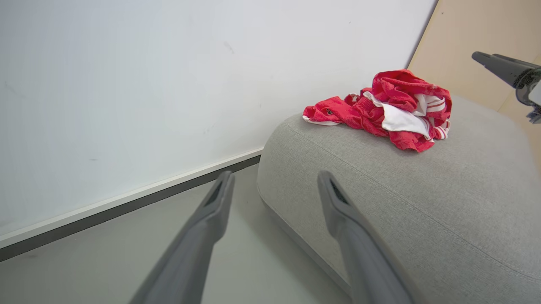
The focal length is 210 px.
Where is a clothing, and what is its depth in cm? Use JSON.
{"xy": [399, 109], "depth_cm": 39.3}
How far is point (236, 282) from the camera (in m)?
0.490
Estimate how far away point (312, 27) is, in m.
0.688
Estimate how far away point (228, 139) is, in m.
0.713
